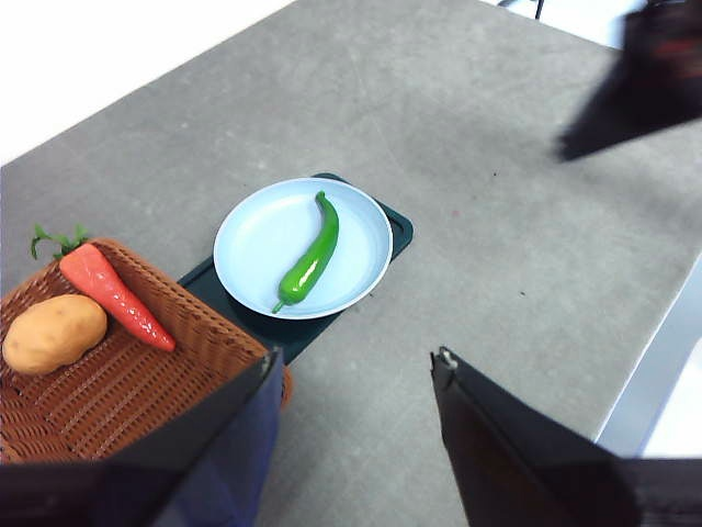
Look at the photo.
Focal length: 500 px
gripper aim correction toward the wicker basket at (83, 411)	left by 25 centimetres; down by 22 centimetres
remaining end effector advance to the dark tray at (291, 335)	34 centimetres
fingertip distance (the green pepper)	40 centimetres
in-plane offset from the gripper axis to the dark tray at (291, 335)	left by 7 centimetres; down by 18 centimetres
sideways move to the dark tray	left by 7 centimetres
